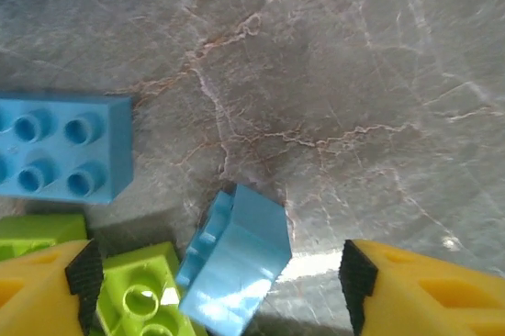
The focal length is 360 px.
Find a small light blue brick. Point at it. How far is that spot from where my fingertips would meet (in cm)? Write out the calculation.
Where the fingertips would meet: pixel (220, 255), depth ≈ 9.3 cm
Small light blue brick: pixel (234, 257), depth ≈ 9.6 cm
Ahead = object depth − fingertip depth = 9.6 − 9.3 = 0.3 cm
Right of the fingertips ≈ 0.4 cm
Down from the fingertips ≈ 0.2 cm
Straight-line distance = √(ahead² + right² + down²) = √(0.3² + 0.4² + 0.2²) = 0.5 cm
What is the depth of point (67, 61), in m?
0.125
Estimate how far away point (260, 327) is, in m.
0.135
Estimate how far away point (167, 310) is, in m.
0.131
